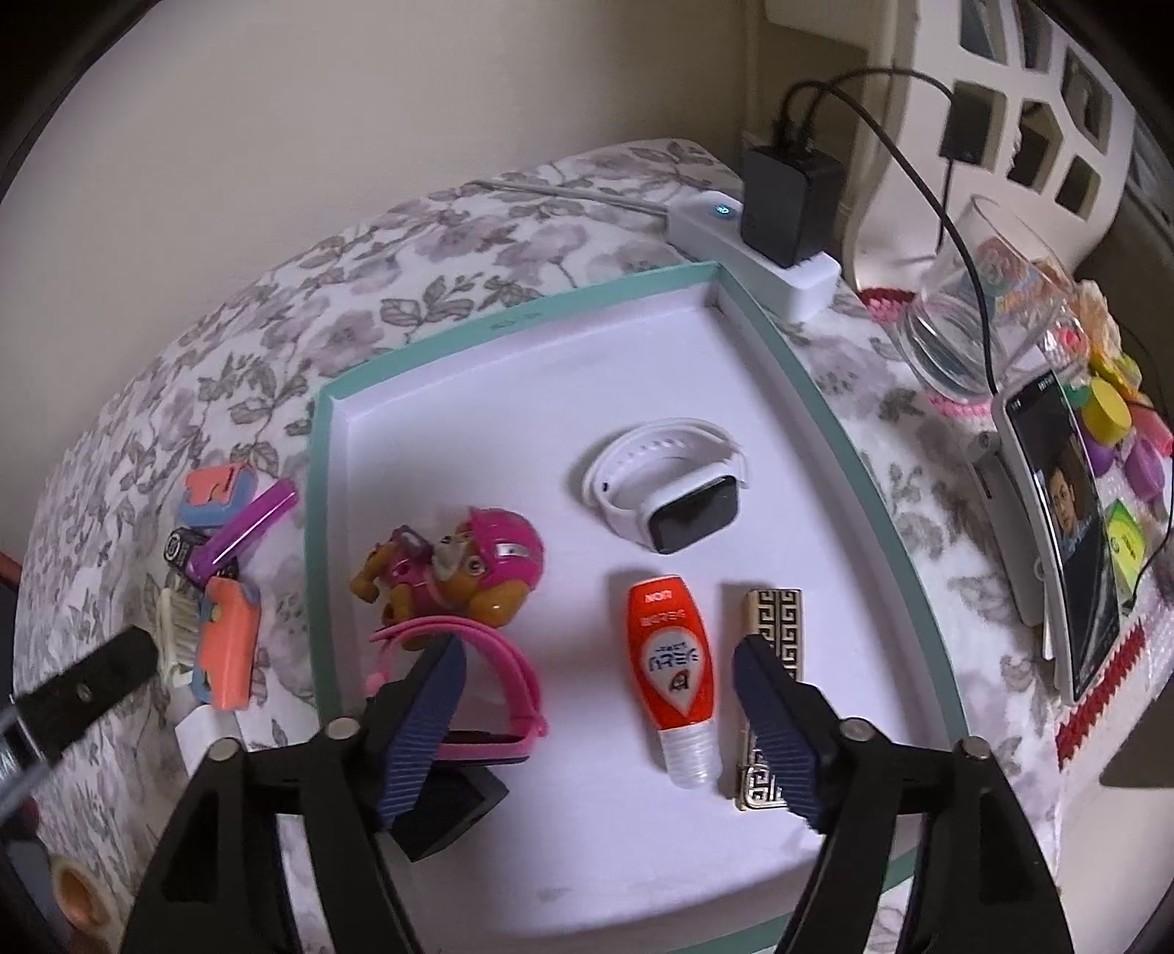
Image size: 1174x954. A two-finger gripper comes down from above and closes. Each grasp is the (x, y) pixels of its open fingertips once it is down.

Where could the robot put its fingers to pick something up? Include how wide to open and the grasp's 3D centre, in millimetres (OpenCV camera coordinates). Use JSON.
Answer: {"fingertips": [[561, 485], [762, 498]], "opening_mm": 84, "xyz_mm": [27, -11, 183]}

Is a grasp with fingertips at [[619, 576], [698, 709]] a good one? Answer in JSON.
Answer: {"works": false, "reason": "finger_hits_object"}

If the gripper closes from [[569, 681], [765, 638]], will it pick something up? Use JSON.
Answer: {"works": false, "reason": "blocked"}

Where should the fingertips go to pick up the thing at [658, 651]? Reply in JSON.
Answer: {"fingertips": [[605, 695], [737, 675]]}

